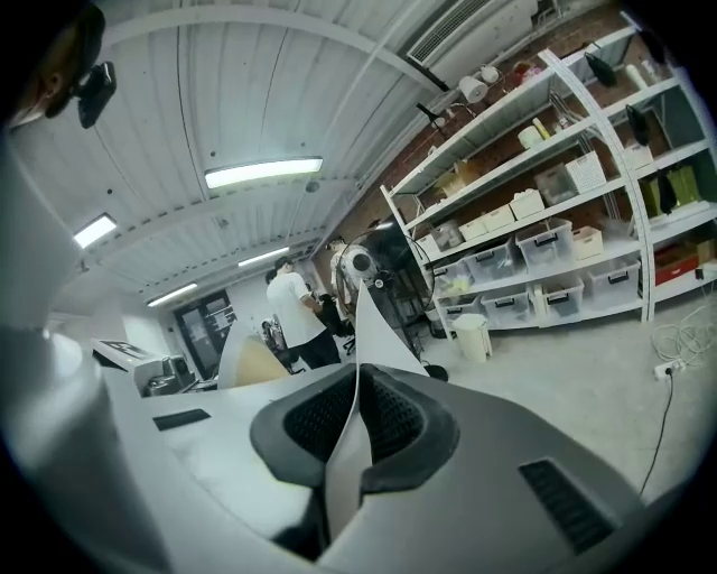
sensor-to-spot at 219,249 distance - 3.2 m
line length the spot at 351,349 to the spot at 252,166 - 3.3 m
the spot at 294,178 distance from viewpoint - 2.4 m
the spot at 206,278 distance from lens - 3.8 m
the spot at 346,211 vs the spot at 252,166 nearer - the spot at 252,166
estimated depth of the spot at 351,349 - 3.2 m
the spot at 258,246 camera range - 4.1 m
